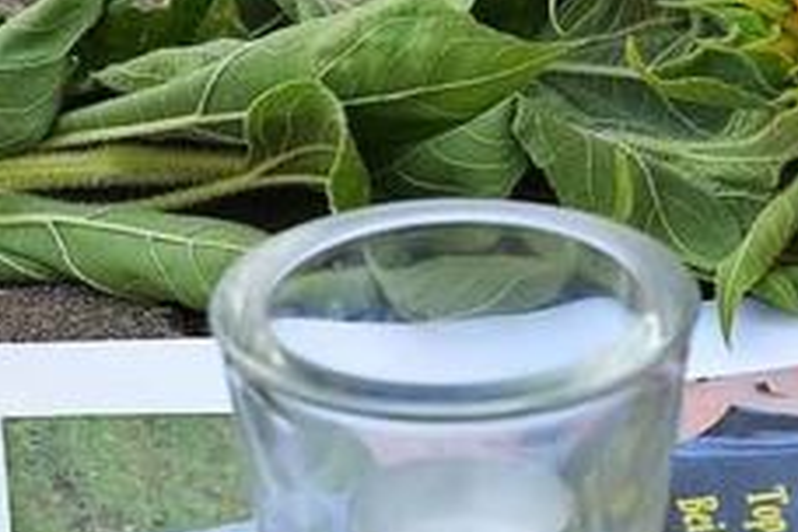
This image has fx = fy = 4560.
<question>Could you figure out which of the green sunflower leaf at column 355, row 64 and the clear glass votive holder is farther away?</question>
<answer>The green sunflower leaf</answer>
